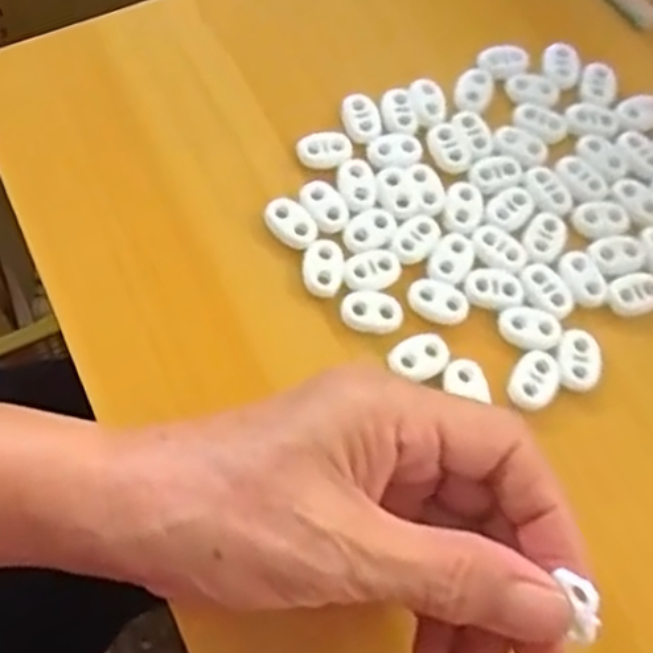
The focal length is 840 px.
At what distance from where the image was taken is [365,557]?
0.779ft

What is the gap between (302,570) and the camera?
0.233 meters

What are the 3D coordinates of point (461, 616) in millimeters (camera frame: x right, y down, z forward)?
(33, 74, 246)

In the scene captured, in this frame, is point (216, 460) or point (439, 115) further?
point (439, 115)

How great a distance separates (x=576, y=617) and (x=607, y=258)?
152 millimetres

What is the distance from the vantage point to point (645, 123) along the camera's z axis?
377 millimetres

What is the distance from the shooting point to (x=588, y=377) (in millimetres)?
334

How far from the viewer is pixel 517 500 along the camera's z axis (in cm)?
25.6

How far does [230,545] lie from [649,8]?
301 millimetres

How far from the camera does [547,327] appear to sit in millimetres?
338

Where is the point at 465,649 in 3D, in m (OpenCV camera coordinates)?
(0.036, 0.087, 0.262)

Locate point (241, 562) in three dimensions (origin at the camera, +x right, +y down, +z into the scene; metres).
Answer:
(-0.024, 0.061, 0.235)

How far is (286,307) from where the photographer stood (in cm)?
33.0

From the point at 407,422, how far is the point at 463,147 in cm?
14.8

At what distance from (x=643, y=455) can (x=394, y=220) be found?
0.119m

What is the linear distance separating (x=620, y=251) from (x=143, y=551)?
0.722ft

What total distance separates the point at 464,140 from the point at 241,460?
0.178 m

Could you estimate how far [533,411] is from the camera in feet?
1.077

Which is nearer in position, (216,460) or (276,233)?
(216,460)

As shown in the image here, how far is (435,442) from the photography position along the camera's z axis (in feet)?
0.830
